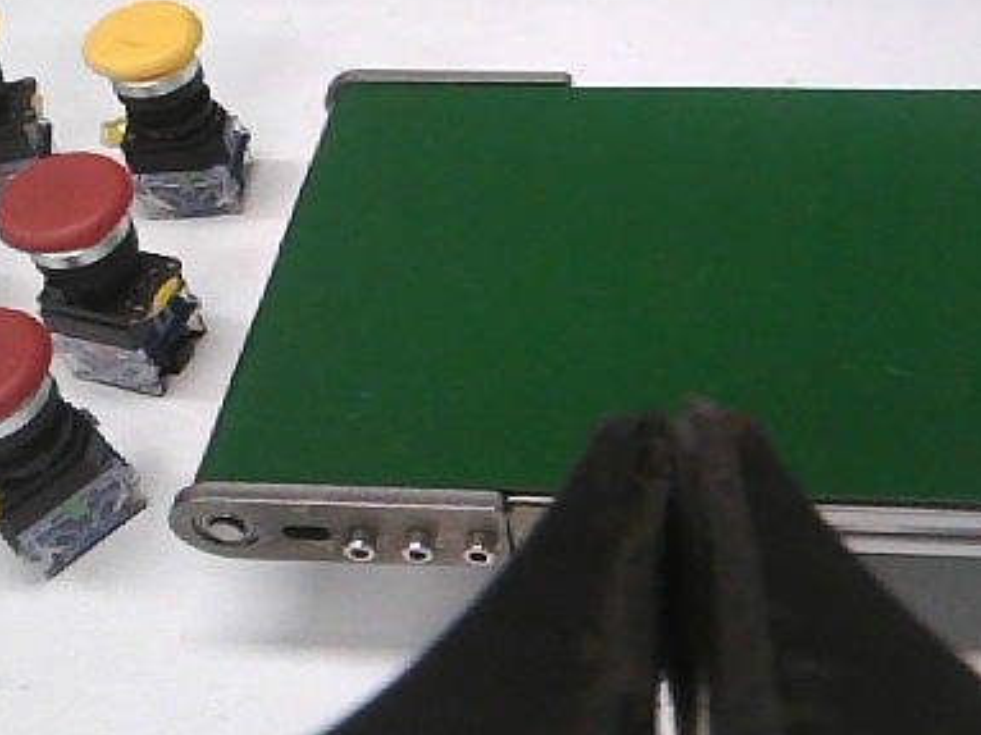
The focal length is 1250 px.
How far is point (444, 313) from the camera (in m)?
0.339
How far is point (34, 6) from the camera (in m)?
0.551
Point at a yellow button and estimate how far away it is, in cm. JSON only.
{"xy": [142, 42], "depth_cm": 41.3}
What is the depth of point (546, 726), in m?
0.066
